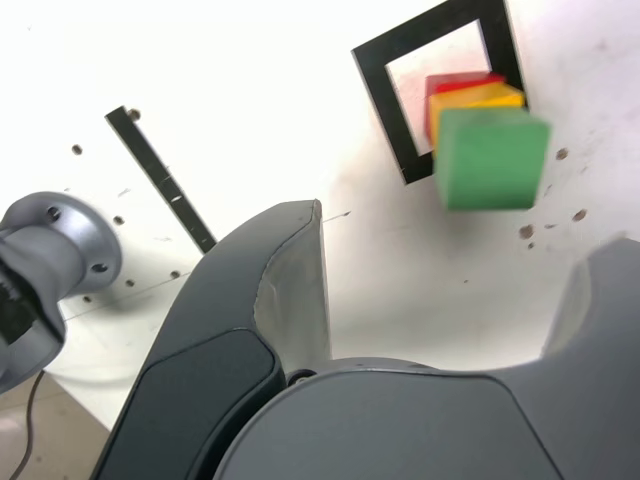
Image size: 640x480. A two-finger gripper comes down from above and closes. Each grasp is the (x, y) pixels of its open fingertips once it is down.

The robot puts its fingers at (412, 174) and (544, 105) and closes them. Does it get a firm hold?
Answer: Yes

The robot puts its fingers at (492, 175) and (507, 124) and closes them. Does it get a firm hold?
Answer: No

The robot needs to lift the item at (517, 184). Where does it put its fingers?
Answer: [[411, 138], [550, 152]]

